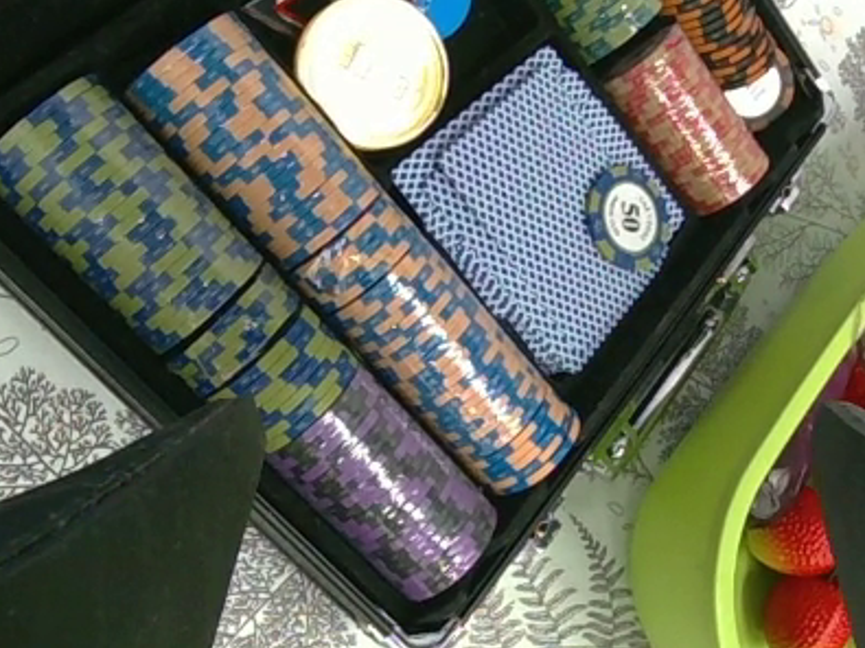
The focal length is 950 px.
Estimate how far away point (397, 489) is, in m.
0.274
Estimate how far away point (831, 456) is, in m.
0.142
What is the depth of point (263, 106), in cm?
26.2
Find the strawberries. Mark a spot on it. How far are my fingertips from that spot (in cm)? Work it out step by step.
Where the fingertips would meet: pixel (531, 422), depth ≈ 14.9 cm
Strawberries: pixel (796, 541), depth ≈ 38.4 cm
Forward = object depth − fingertip depth = 38.4 − 14.9 = 23.5 cm
Right of the fingertips ≈ 10.5 cm
Down from the fingertips ≈ 7.9 cm
Straight-line distance = √(forward² + right² + down²) = √(23.5² + 10.5² + 7.9²) = 26.9 cm
